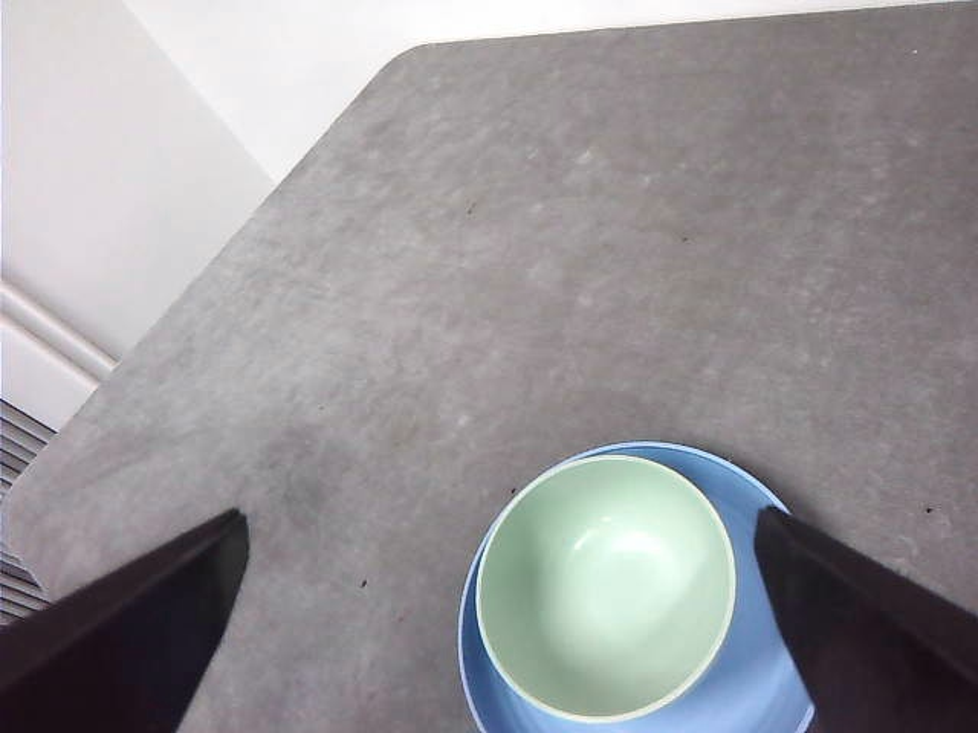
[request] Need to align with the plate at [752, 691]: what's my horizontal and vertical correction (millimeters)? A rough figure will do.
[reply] Just 125 mm to the right and 205 mm down.
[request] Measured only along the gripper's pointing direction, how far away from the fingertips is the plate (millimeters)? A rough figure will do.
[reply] 159 mm ahead.
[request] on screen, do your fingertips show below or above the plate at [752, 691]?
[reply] The fingertips appear above the plate at [752, 691] in the picture.
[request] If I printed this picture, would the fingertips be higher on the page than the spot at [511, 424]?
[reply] No.
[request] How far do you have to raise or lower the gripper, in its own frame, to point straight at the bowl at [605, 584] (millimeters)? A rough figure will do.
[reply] Jog 192 mm down.
